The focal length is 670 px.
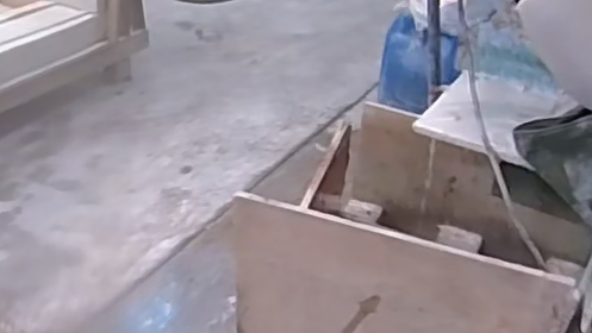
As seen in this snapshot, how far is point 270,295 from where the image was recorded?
4.138 ft

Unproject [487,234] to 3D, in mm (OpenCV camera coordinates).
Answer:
(539, 199, 1934)

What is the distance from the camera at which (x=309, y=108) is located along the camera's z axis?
254.6 cm

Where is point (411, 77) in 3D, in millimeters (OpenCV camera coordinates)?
(362, -277, 2199)

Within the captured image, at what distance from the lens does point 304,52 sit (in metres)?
2.810

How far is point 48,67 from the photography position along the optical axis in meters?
2.378

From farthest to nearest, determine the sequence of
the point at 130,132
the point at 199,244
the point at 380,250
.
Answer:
the point at 130,132
the point at 199,244
the point at 380,250

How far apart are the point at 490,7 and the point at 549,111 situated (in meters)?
0.220

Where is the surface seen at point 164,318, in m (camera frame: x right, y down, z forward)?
(-0.342, 0.396, 1.682)

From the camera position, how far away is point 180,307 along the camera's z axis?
5.612 ft

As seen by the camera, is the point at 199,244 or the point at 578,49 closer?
the point at 578,49

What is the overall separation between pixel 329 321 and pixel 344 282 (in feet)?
0.365

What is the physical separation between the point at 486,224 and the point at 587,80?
964 millimetres

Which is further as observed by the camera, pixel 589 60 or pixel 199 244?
pixel 199 244

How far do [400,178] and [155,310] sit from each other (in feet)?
2.565

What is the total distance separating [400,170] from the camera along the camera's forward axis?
1.920 m

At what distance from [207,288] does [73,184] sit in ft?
1.931

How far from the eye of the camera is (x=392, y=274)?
43.91 inches

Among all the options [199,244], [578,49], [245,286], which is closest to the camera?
[578,49]

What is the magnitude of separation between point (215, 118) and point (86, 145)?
47.3 centimetres

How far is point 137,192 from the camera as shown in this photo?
2.071m

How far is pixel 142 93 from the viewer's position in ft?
8.493

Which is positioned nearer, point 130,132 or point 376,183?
point 376,183
